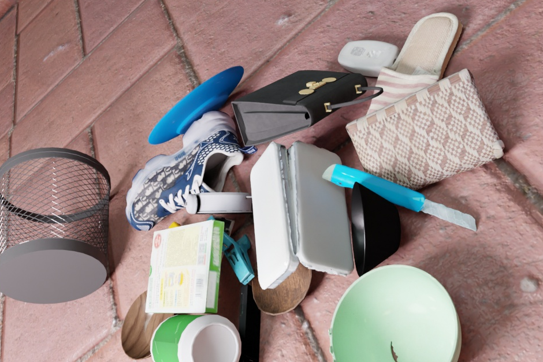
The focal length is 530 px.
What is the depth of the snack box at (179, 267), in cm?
80.5
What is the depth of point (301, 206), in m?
0.710
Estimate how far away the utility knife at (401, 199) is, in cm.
70.0
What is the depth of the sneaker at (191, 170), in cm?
95.4
